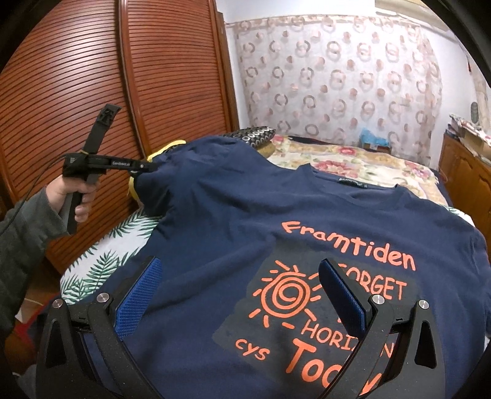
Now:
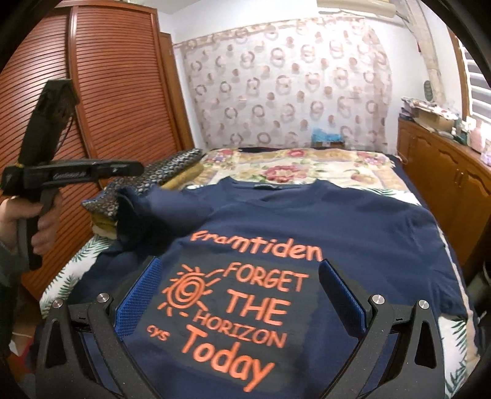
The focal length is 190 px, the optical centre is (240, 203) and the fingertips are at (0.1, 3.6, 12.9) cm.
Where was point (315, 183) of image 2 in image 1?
[396, 188]
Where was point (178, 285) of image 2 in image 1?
[274, 287]
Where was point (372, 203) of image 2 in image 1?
[447, 220]
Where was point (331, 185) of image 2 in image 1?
[412, 194]
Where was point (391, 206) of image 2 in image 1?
[461, 225]
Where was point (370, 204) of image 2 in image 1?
[446, 220]
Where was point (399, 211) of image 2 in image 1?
[466, 232]
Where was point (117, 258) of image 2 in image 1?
[171, 237]
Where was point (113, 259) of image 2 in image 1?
[166, 237]
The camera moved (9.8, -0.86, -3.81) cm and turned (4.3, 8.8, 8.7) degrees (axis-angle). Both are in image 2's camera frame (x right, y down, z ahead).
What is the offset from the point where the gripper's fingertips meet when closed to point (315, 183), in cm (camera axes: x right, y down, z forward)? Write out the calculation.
Match in image 1: (396, 188)
Lens distortion: too large to triangulate
Depth ≈ 33.8 cm
Right of the camera ≈ 14.2 cm
Down from the camera ≈ -3.9 cm
Offset = (right, down, depth) - fingertips = (14.2, -3.9, 33.8) - (0.1, 3.6, 12.9) = (14.1, -7.5, 20.9) cm
Would the fingertips close on that exact spot? no
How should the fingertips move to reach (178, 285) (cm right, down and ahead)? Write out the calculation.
Match in image 1: (274, 287)
Lens distortion: too large to triangulate
Depth ≈ 21.3 cm
Right of the camera ≈ -7.8 cm
Down from the camera ≈ 10.3 cm
Offset = (right, down, depth) - fingertips = (-7.8, 10.3, 21.3) - (0.1, 3.6, 12.9) = (-7.9, 6.7, 8.4) cm
Would the fingertips close on that exact spot? no
